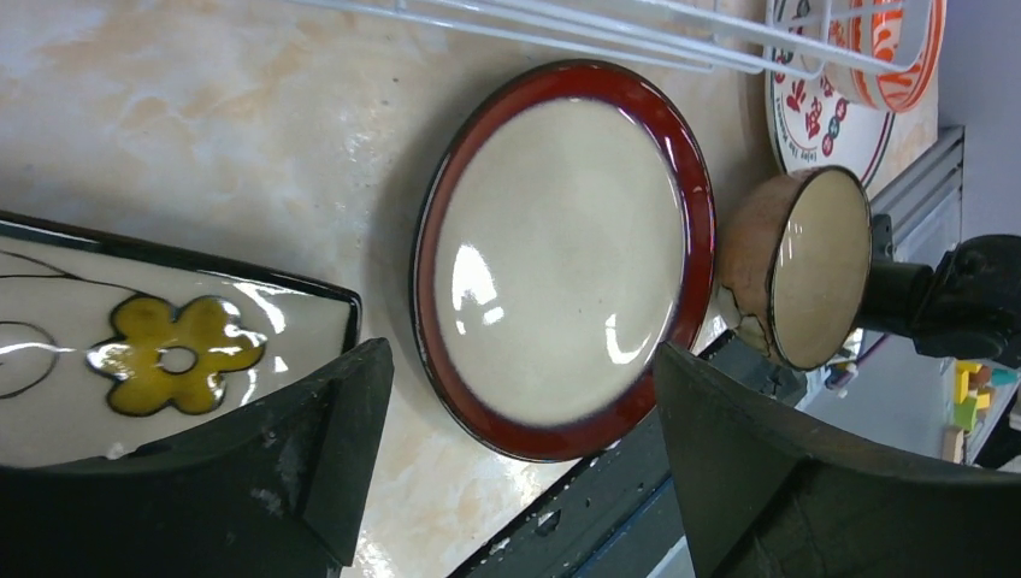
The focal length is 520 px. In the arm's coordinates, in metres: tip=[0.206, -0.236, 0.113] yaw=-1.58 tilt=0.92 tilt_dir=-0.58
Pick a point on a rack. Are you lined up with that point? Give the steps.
Rack: at (696, 35)
Going straight down, the gripper lands at: (389, 307)
Gap right in the image ≈ 0.198 m
Gap up in the image ≈ 0.152 m
Image right, in the arm's axes = (cos(yaw), sin(yaw)) = (cos(-1.58), sin(-1.58)) = (-0.009, -1.000)
Image up, in the arm's axes = (-sin(yaw), cos(yaw)) = (1.000, -0.009)
Move = gap right × image right + gap up × image up = 0.198 × (-0.009, -1.000) + 0.152 × (1.000, -0.009) = (0.150, -0.199) m
Goal = tip + move = (0.206, -0.236) + (0.150, -0.199) = (0.356, -0.435) m
Distance to move = √(0.150² + (-0.199)²) = 0.249 m
Lined up (within 0.02 m)? 0.249 ≥ 0.02, so no
